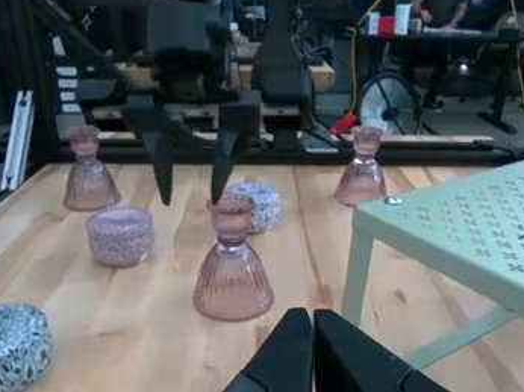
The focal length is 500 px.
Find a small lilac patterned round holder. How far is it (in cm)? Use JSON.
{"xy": [118, 226], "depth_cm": 46.1}
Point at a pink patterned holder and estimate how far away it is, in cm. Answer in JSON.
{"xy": [233, 298], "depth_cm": 40.3}
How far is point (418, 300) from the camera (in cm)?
43.2
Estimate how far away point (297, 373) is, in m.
0.074
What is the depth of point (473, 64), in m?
4.673
